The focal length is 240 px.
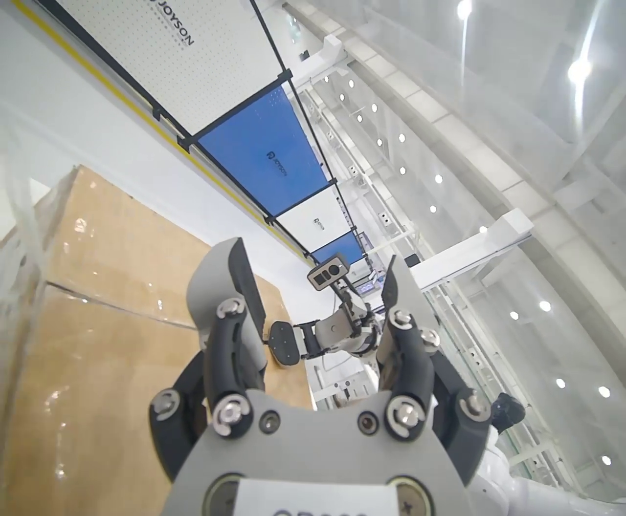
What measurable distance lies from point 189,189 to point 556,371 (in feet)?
22.478

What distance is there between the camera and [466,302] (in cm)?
569.0

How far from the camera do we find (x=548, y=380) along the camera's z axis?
14.354 feet

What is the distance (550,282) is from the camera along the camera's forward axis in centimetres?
369.2

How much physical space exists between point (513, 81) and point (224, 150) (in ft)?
13.575

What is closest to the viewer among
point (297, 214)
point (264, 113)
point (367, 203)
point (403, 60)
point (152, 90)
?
point (152, 90)

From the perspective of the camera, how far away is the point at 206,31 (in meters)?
1.641

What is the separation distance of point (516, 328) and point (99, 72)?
737.2 cm

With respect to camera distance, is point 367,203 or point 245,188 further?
point 367,203

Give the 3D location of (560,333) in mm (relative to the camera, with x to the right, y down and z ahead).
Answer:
(4338, 1346, 3867)

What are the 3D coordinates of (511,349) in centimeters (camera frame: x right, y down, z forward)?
(428.3, 200.8, 495.5)

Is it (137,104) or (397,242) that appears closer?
(137,104)

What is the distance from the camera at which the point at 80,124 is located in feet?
4.113

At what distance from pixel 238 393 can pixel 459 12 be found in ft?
17.184

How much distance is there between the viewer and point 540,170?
3459mm

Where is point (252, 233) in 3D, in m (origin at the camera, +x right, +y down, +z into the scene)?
(-0.821, -0.320, 2.912)

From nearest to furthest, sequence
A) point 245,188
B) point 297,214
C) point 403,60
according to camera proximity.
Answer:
point 245,188, point 297,214, point 403,60

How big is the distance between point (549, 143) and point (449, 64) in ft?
6.945

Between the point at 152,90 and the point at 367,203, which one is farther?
the point at 367,203

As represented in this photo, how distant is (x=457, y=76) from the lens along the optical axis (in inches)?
149.62

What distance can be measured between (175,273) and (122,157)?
6.026ft

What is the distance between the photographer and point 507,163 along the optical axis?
3887mm

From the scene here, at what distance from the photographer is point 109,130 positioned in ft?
4.772
